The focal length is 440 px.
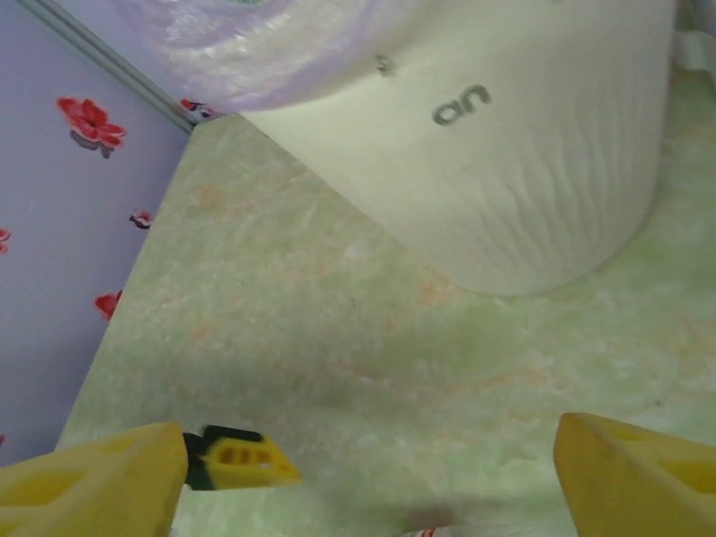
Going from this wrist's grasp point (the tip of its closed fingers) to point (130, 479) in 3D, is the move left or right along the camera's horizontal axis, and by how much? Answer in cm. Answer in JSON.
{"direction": "left", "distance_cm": 4.1}

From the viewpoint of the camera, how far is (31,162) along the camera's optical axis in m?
0.705

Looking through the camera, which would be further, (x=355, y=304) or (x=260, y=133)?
(x=260, y=133)

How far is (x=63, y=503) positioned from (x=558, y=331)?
0.340 m

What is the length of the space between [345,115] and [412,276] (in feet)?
0.895

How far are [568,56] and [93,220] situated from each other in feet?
2.723

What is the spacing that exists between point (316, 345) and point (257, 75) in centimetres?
34.0

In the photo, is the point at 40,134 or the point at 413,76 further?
the point at 40,134

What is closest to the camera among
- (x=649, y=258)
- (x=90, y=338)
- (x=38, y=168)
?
(x=649, y=258)

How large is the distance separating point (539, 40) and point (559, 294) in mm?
234

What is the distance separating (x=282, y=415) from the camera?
0.450m

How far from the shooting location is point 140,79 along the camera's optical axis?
2.700ft

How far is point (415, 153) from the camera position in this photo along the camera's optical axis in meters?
0.200

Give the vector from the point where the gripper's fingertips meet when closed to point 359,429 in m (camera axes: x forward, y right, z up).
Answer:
(0.304, -0.003, -0.109)

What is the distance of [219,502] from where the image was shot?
447 millimetres

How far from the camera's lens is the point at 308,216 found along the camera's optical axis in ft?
1.842

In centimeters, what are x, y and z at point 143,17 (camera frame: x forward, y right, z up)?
(18.6, -9.4, 10.9)

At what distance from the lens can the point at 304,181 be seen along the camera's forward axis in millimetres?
597

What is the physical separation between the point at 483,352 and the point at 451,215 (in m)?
0.161

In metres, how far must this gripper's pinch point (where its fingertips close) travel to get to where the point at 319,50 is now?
0.124

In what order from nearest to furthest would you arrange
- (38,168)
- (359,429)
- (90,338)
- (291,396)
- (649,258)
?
(649,258) < (359,429) < (291,396) < (38,168) < (90,338)

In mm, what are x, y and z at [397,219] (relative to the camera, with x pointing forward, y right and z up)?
(269, 22, 30)

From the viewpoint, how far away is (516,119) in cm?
19.3

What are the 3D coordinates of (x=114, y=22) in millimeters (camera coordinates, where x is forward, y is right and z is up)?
(722, -413, 413)

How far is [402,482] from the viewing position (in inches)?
14.00

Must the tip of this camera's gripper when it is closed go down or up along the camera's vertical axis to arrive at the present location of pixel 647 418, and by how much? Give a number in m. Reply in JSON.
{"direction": "down", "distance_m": 0.063}
